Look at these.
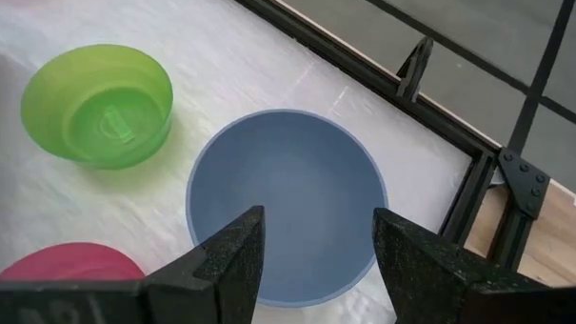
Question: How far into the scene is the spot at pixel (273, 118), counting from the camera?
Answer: 0.26 metres

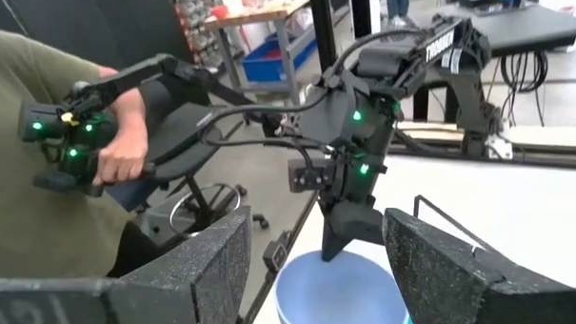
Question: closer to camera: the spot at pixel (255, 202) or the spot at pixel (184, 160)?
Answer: The spot at pixel (184, 160)

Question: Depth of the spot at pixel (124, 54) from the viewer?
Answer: 2.04 metres

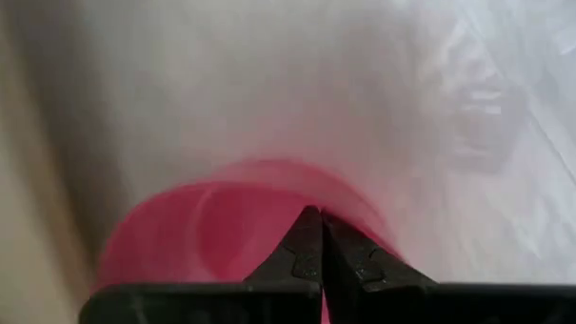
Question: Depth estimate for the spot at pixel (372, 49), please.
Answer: 0.12 metres

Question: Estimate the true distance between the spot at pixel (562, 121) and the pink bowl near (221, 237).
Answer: 0.15 metres

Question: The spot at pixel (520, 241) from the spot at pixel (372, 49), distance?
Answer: 0.10 metres

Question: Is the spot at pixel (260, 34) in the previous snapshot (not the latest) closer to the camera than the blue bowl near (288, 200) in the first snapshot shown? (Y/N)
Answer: N

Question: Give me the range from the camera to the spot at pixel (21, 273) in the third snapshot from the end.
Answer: 0.21 metres

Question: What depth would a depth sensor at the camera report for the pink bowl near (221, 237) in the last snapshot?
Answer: 0.15 metres

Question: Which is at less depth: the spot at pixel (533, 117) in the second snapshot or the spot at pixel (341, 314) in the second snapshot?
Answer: The spot at pixel (341, 314) in the second snapshot

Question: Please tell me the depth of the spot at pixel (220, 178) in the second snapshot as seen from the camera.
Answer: 2.57 metres

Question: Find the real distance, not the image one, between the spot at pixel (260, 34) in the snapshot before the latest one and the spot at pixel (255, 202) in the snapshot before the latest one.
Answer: 2.20 metres

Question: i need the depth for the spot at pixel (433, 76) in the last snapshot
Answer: 0.11 metres

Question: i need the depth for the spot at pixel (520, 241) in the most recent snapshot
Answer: 0.13 metres

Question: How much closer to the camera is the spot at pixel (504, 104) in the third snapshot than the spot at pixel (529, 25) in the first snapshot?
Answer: 1.68 metres

